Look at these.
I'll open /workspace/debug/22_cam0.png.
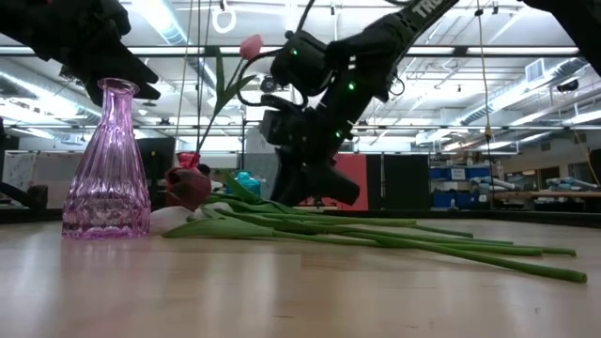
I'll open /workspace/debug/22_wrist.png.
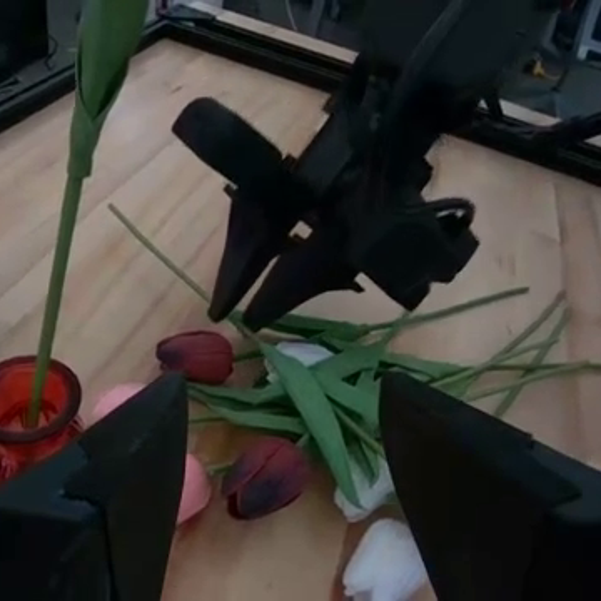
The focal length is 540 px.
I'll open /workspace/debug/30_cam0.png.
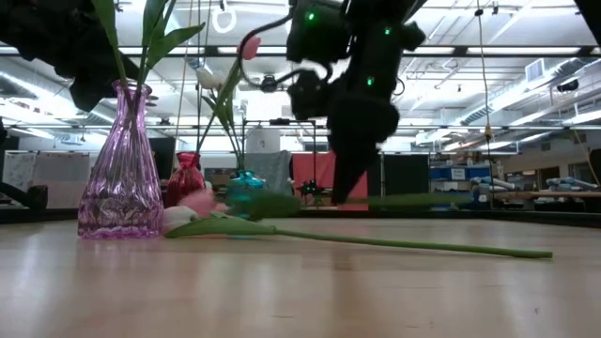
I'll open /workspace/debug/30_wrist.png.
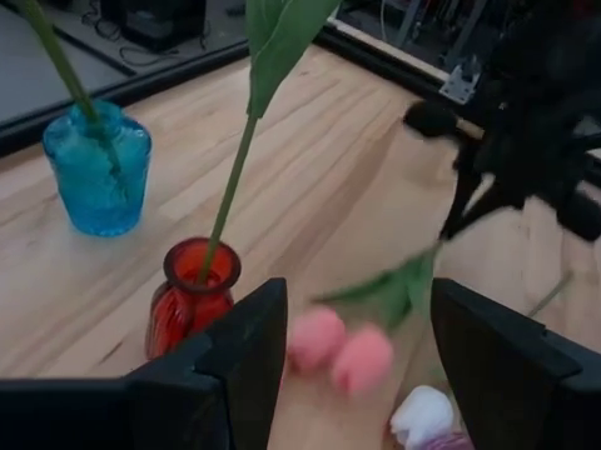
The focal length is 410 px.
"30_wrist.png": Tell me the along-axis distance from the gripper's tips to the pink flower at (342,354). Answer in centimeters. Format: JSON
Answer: {"answer_cm": 16.3}
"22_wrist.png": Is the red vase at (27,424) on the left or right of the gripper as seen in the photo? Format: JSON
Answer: {"answer": "left"}
